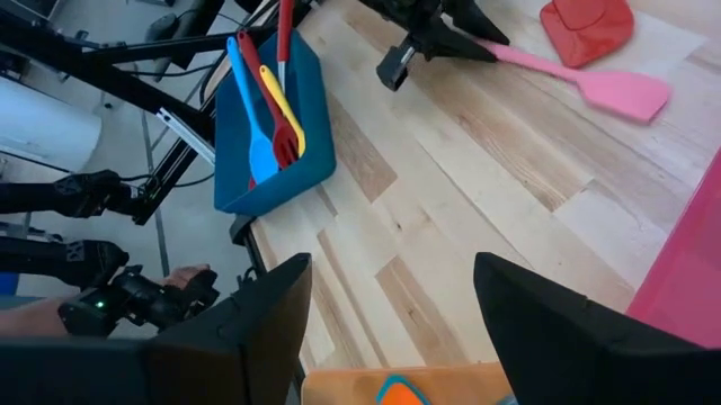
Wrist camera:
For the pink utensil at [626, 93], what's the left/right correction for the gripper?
right by 21.4 centimetres
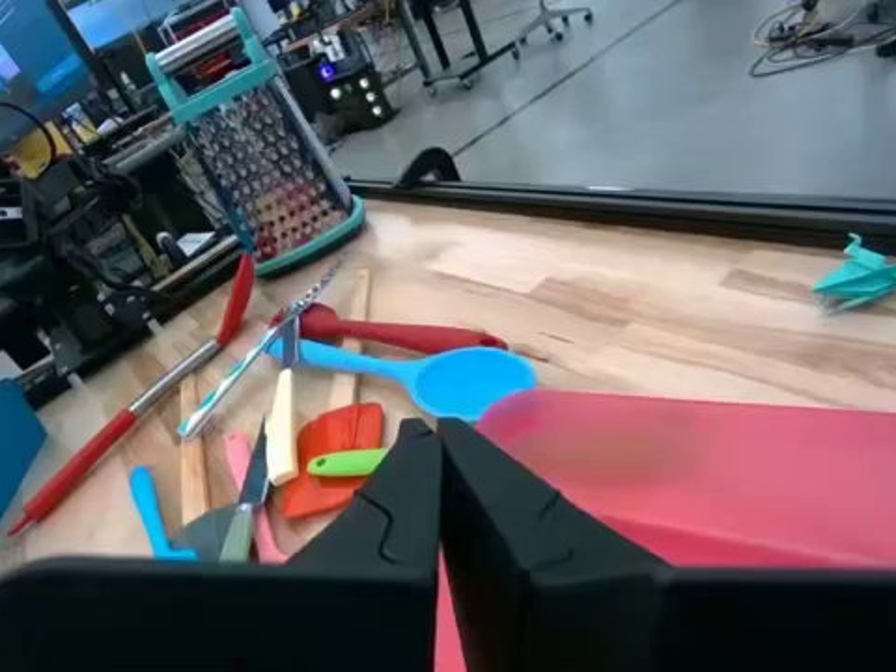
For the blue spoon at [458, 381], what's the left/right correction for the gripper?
right by 3.6 centimetres
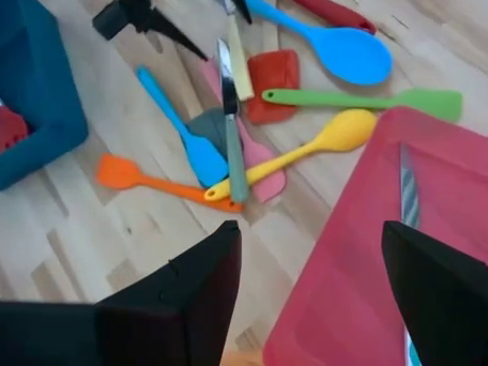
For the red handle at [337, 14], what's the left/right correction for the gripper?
right by 5.3 centimetres
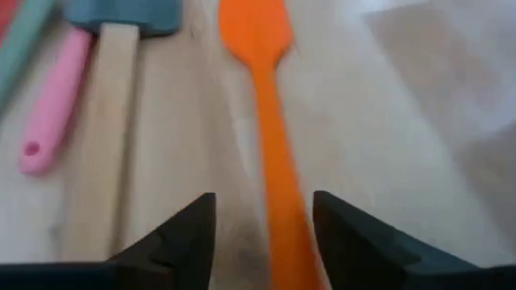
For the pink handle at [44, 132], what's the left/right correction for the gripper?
left by 9.8 centimetres
